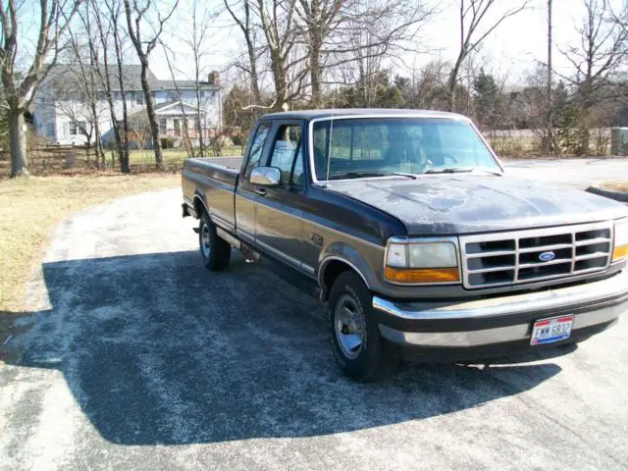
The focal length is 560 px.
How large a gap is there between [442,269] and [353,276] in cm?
74

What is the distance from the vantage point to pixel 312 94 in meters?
22.0

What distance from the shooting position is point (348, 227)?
13.0ft

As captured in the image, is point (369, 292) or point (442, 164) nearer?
point (369, 292)

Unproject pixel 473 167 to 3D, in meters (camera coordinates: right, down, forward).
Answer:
(1.44, -0.62, 5.07)

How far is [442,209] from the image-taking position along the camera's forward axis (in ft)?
12.0

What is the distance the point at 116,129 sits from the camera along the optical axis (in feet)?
93.2

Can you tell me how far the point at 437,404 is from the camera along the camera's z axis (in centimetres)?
383

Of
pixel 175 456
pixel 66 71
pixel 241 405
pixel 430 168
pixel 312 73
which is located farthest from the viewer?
pixel 66 71

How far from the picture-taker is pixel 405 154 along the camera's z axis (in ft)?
16.5

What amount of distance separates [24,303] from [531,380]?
532 centimetres

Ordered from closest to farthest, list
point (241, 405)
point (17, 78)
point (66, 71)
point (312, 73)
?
point (241, 405) → point (312, 73) → point (17, 78) → point (66, 71)

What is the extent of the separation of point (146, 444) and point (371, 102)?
963 inches

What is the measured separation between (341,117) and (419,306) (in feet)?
7.36

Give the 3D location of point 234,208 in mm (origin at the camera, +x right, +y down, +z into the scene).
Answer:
(-911, -307, 6387)

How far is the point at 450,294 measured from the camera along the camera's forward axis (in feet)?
11.4

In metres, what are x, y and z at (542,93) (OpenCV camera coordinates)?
(13.66, -8.49, 33.56)

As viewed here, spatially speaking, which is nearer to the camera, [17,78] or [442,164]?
[442,164]

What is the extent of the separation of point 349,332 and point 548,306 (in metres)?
1.42

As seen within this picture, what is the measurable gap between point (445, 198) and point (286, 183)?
1621 mm

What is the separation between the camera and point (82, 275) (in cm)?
751

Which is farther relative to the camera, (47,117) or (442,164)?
(47,117)

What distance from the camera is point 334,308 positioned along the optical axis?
4281mm
